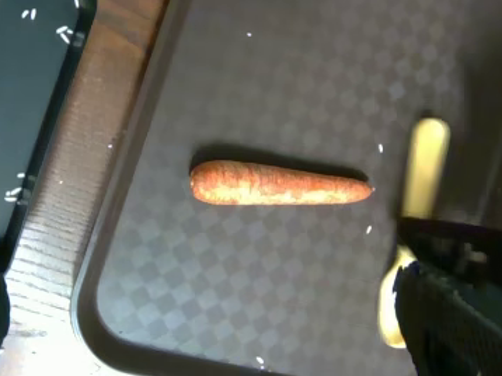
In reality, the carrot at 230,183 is 0.023 m wide.
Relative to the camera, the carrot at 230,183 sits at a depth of 0.282 m.
